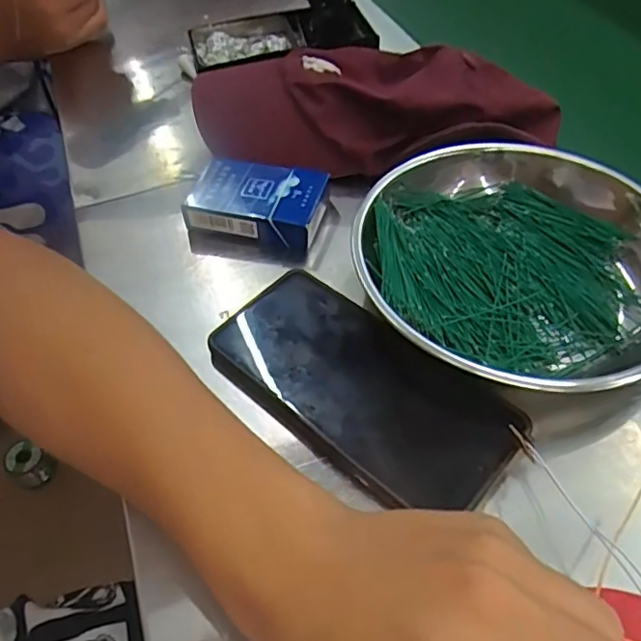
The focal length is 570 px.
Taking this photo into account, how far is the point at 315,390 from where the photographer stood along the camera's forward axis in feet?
0.99

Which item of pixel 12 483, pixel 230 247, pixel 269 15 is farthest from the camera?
pixel 12 483

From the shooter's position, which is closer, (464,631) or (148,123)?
(464,631)

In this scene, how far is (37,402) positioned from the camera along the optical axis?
27.1cm

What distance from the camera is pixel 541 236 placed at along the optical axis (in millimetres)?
375

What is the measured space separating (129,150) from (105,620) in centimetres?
52.7

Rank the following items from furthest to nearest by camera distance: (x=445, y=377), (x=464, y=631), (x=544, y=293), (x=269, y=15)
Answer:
1. (x=269, y=15)
2. (x=544, y=293)
3. (x=445, y=377)
4. (x=464, y=631)

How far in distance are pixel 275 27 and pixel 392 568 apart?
517 millimetres

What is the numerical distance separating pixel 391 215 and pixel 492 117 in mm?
110

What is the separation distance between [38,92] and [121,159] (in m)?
0.20

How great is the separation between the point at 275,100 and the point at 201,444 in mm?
291

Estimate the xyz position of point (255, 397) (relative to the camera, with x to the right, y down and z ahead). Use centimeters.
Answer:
(-3.6, 4.2, 31.3)

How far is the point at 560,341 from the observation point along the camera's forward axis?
0.33m

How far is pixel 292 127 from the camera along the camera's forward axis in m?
0.46

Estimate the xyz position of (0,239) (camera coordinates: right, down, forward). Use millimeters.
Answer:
(-178, -45, 310)

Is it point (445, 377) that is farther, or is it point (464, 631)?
point (445, 377)

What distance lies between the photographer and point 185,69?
0.54 m

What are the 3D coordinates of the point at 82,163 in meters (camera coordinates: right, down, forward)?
(-0.295, -0.195, 0.692)

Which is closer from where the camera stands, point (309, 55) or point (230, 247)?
point (230, 247)

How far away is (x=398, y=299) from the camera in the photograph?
1.068 ft

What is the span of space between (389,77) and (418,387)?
0.893ft

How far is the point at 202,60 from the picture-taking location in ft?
1.71

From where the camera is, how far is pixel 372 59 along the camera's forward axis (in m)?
0.47
